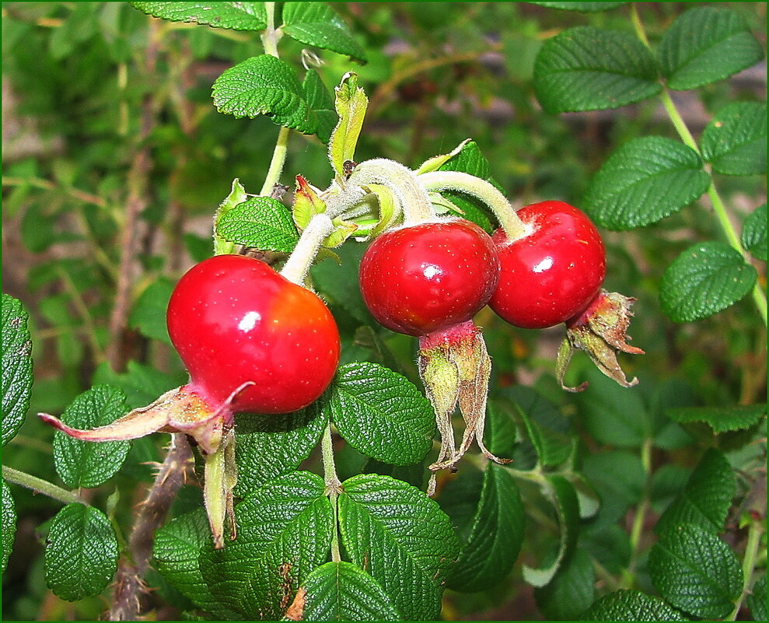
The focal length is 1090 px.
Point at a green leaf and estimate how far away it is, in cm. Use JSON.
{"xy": [399, 541], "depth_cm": 17.3}
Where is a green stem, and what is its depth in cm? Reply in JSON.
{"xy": [331, 488], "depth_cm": 17.6}
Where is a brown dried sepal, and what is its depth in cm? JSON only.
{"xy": [599, 337], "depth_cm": 18.9}
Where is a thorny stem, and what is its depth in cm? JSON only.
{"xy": [148, 527], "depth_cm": 19.2}
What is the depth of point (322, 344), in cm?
15.9
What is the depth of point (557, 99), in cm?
23.1
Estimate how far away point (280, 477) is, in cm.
17.5
